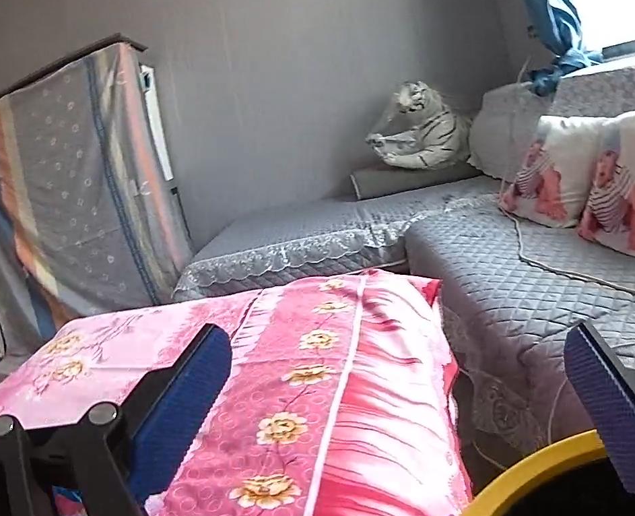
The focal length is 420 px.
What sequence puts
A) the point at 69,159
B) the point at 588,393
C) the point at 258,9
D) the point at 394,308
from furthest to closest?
1. the point at 258,9
2. the point at 69,159
3. the point at 394,308
4. the point at 588,393

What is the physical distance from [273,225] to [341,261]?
1.930 ft

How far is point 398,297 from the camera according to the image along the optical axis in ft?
2.087

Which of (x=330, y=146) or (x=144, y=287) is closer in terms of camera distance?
(x=144, y=287)

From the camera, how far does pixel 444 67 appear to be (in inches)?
91.30

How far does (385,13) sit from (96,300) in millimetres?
2472

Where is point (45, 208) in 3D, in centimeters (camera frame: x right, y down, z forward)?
(-165.6, -22.8, 208.2)

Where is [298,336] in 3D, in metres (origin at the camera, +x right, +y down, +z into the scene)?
(-0.027, 0.104, 0.544)

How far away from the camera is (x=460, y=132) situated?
7.216ft

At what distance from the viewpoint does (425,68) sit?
2.326m

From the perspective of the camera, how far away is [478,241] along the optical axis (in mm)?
1114

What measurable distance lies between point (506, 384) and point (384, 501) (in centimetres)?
46.8

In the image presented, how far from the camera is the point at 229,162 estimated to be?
8.282ft

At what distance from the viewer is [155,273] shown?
2.151 m

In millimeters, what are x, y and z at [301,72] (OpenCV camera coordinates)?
(-131, -1122, 2361)

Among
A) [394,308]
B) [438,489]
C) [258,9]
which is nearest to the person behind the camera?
[438,489]

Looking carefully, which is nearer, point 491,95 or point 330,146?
point 491,95

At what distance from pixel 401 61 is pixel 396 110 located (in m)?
0.463

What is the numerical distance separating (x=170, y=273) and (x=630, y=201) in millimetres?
2079

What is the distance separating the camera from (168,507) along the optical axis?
29.2 cm

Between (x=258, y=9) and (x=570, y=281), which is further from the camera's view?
(x=258, y=9)

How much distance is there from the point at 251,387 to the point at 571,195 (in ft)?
3.514

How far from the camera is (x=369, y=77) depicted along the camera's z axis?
235.8cm
